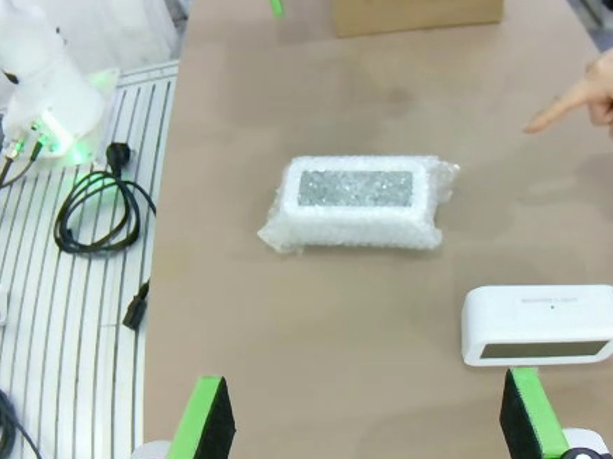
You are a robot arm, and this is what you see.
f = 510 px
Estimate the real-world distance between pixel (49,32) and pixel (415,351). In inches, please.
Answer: 28.0 inches
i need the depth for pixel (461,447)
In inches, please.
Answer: 15.5 inches
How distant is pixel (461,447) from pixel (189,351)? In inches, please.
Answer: 10.5 inches
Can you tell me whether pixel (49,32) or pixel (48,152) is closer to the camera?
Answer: pixel (49,32)
